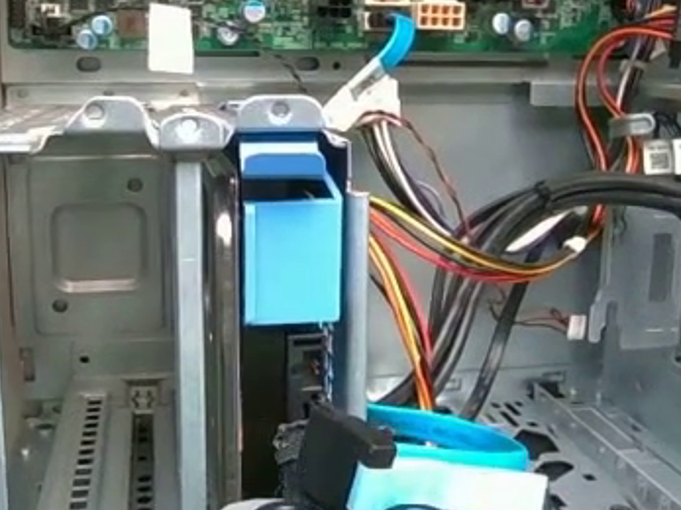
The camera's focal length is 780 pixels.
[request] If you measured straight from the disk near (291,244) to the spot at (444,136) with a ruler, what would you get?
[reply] I get 18.0 cm.
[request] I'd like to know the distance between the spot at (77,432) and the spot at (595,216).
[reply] ~20.7 cm
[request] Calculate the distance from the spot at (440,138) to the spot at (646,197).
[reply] roughly 9.0 cm
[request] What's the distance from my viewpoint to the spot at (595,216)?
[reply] The spot at (595,216) sits about 30.0 cm away.
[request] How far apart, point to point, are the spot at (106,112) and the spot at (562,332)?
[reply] I get 26.6 cm.
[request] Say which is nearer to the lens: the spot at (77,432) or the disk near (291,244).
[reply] The disk near (291,244) is closest.
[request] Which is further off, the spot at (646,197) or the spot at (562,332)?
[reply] The spot at (562,332) is more distant.
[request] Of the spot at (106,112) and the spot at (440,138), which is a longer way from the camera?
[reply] I'd go with the spot at (440,138).
